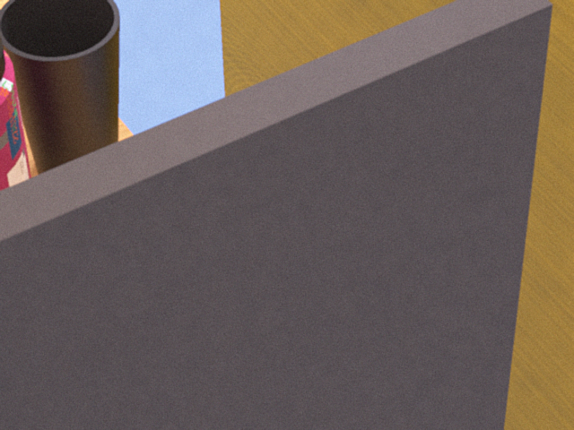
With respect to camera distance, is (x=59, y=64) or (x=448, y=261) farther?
(x=59, y=64)

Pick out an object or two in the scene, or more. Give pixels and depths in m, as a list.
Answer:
- cup [68, 86]: 0.944 m

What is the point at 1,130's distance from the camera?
87.9 centimetres

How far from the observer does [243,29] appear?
150.0 cm

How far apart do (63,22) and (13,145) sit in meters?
0.119

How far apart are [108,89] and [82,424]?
37.5 cm

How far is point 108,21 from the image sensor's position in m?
0.971

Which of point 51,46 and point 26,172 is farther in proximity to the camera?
point 51,46

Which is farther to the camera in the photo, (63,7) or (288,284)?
(63,7)

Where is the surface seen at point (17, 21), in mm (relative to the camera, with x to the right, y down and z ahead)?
(-148, -106, 972)

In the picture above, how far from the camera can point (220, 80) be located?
7.495 feet

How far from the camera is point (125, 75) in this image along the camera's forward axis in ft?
7.526

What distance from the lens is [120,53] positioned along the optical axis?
91.56 inches

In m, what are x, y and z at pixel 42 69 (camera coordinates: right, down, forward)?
(-0.129, -0.077, 0.934)

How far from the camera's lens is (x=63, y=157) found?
38.89 inches

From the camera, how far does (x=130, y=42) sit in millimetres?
2341

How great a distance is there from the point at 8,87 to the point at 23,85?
7.4 cm

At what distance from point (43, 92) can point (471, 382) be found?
321mm
